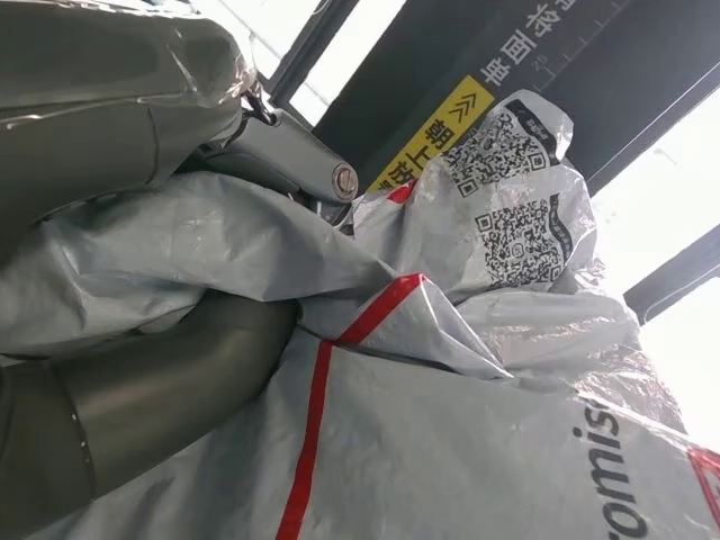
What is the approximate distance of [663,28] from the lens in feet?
0.794

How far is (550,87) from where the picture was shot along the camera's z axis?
263mm

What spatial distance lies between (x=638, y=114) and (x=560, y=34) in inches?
2.21

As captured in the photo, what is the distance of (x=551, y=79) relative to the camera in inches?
10.33

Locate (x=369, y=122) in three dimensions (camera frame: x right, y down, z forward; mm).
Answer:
(5, -91, 301)

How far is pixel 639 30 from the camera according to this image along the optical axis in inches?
9.66

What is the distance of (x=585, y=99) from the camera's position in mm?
259

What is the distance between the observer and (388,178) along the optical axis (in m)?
0.302

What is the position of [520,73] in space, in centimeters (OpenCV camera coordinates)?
(8.5, -10.5, 26.7)

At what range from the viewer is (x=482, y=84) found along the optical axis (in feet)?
0.900

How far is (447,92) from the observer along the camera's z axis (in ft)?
0.925

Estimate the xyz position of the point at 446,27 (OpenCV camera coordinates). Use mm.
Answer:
(48, -136, 275)

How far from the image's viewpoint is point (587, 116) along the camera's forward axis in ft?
0.852
